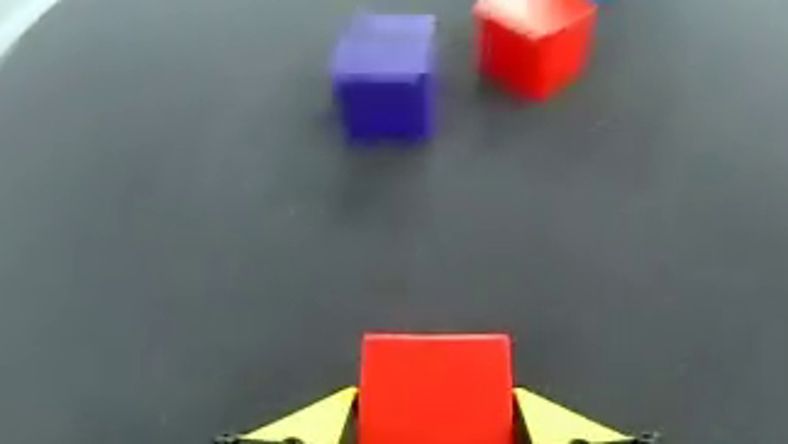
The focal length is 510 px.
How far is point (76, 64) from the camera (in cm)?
22.2
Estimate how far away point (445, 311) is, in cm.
14.3
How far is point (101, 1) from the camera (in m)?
0.257
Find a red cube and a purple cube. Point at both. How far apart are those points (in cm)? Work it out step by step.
Red cube: at (533, 20), depth ≈ 16.5 cm
Purple cube: at (386, 54), depth ≈ 15.8 cm
Gap across the image ≈ 5.1 cm
Depth gap = 16.5 - 15.8 = 0.7 cm
Total distance = √(gap across the image² + depth gap²) = √(5.1² + 0.7²) = 5.1 cm
